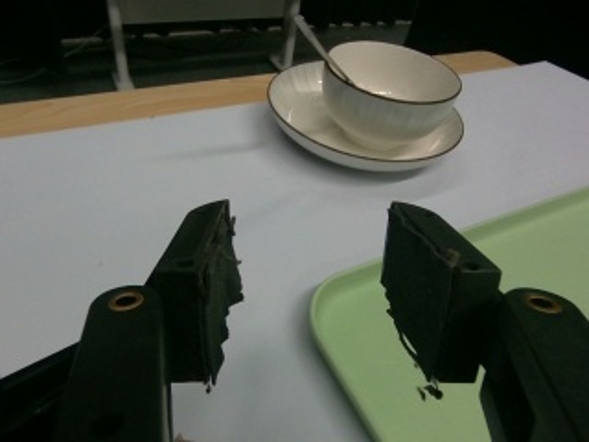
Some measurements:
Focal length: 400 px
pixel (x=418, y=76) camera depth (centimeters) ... 37.5
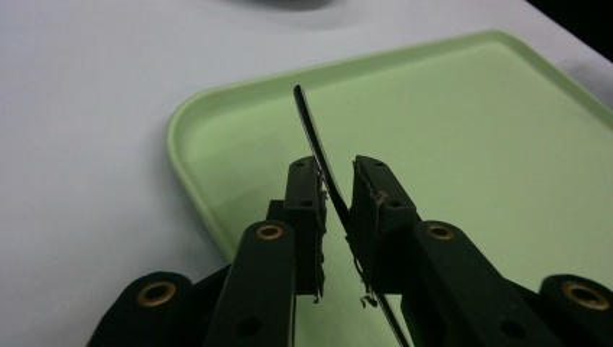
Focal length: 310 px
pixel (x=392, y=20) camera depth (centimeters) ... 29.3
